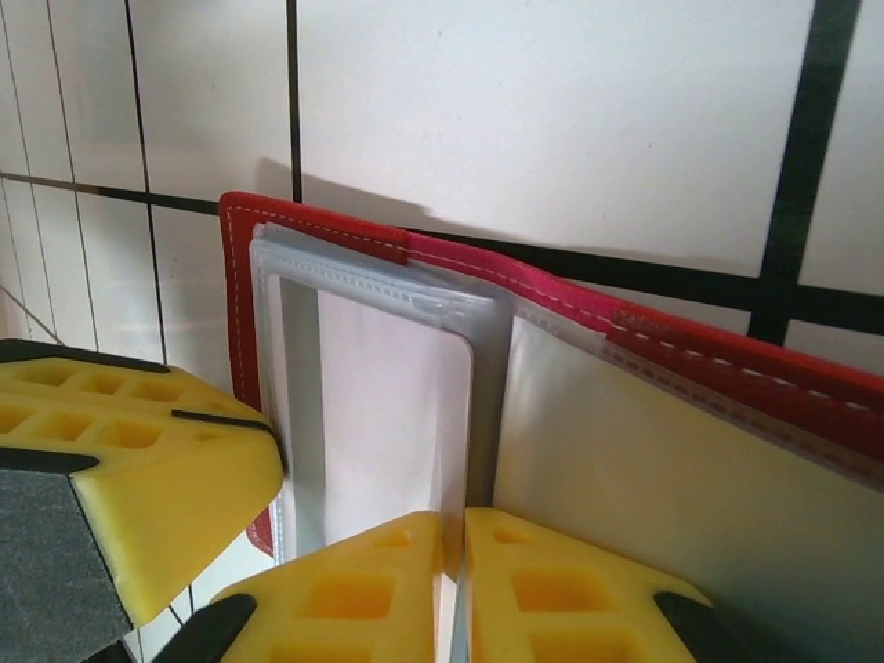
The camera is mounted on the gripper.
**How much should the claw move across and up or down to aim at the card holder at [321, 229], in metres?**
left: 0.026 meters, up: 0.044 meters

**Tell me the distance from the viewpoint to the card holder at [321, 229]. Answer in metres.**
approximately 0.106 meters

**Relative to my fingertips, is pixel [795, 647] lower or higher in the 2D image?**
lower

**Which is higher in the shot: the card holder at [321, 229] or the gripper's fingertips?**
the card holder at [321, 229]

